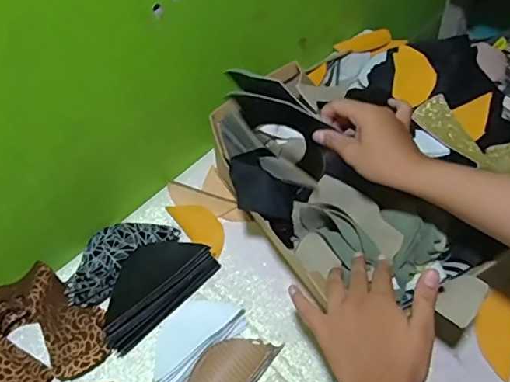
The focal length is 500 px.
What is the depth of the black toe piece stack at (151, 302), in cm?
59.4
